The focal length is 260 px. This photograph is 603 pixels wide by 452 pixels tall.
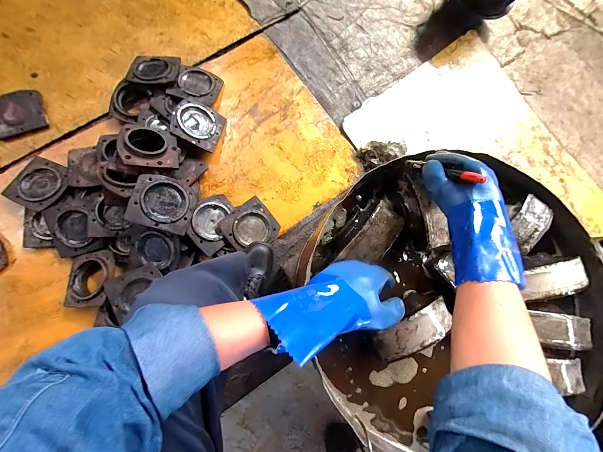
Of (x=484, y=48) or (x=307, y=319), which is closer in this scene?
(x=307, y=319)

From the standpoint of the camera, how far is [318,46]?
1.025 meters

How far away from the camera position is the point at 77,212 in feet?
2.941

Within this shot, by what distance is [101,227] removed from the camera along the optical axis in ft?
2.808

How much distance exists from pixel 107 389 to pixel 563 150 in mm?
1459

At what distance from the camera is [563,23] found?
1.118 metres

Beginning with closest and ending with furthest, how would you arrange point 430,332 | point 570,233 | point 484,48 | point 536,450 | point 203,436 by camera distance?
1. point 536,450
2. point 203,436
3. point 430,332
4. point 570,233
5. point 484,48

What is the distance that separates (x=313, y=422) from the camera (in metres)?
0.772

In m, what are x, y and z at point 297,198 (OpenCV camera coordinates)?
(-0.014, -0.096, 0.896)

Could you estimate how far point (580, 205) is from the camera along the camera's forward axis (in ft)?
3.142

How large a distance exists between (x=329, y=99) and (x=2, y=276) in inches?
54.50

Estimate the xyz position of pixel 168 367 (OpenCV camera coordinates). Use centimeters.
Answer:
(-12.5, 13.3, 24.4)

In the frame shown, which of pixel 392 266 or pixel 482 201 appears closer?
pixel 482 201

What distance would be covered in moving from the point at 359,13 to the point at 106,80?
1.088 m

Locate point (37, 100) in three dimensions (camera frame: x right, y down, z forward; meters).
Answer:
(-1.177, -0.561, 1.151)

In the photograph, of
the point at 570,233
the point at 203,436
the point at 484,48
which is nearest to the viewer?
the point at 203,436

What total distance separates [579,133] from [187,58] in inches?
61.23

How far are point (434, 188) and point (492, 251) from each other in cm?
12.3

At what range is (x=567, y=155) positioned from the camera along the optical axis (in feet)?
3.230

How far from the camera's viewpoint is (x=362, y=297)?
319 millimetres

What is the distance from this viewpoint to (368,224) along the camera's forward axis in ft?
1.515

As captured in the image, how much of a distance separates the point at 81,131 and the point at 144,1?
59.8 cm

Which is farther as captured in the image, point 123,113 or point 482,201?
point 123,113
